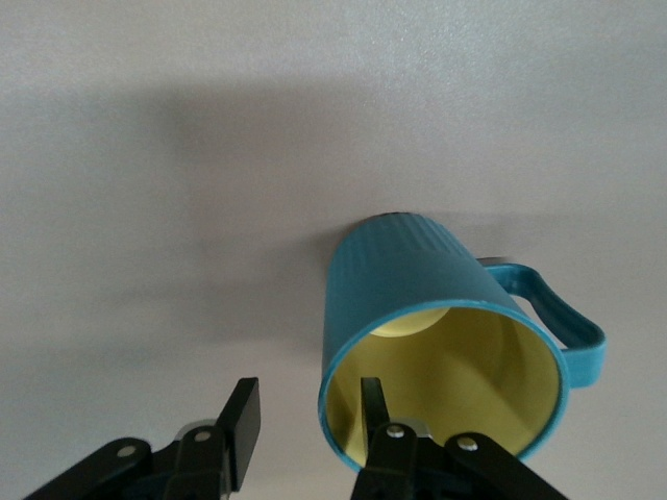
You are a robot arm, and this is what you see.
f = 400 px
delta depth the spot at (298, 398) vs the cup @ (418, 280)?
11.4cm
Estimate how far from the lens the spot at (346, 268) is.
16.7cm
What's the camera's distance to the spot at (465, 280)?
12.8cm
What depth does the camera see the spot at (528, 482) at?
9.2cm
the depth at the spot at (521, 440)?
14.0cm
Estimate depth: the spot at (208, 407).
24.3cm
Please tell me the depth of the spot at (48, 364) as seen from the camera.
22.8cm
